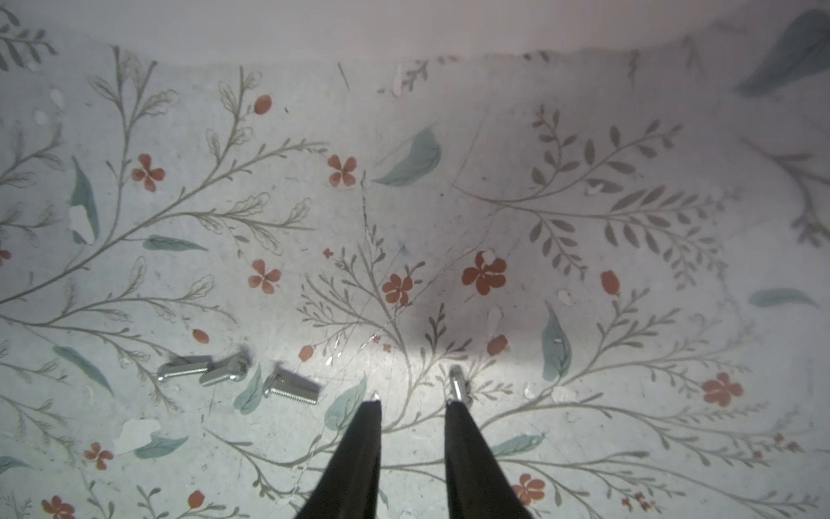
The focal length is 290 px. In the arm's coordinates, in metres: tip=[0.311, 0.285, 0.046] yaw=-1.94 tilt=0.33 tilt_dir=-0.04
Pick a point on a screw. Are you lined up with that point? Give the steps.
Screw: at (234, 370)
Spot straight below the gripper: (421, 365)
Error right in the image ≈ -0.082 m
Error up in the image ≈ -0.003 m
Image right, in the arm's axes = (cos(yaw), sin(yaw)) = (cos(-1.94), sin(-1.94)) = (-0.361, -0.933)
Image up, in the arm's axes = (-sin(yaw), cos(yaw)) = (0.933, -0.361)
Move = error right · image right + error up · image up = -0.082 · (-0.361, -0.933) + (-0.003) · (0.933, -0.361) = (0.027, 0.078) m
Goal = tip + move = (0.311, 0.285) + (0.027, 0.078) = (0.338, 0.363) m
Distance to move = √(0.027² + 0.078²) = 0.083 m
Lined up (within 0.02 m)? 0.083 ≥ 0.02, so no
